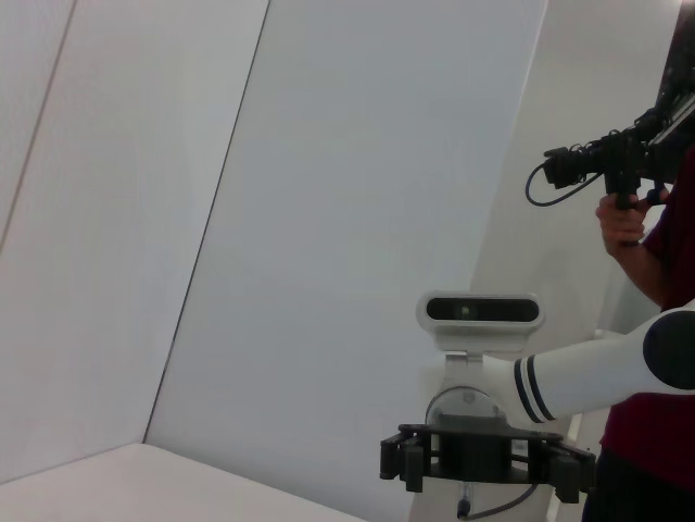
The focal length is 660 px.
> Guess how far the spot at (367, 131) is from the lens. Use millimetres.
986 mm
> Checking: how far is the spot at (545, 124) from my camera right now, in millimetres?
1994 mm
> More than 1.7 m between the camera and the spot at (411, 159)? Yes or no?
No
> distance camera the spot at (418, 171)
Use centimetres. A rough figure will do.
97 cm
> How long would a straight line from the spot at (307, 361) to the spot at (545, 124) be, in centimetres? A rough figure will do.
136 cm
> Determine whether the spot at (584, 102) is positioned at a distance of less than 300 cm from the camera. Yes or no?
Yes
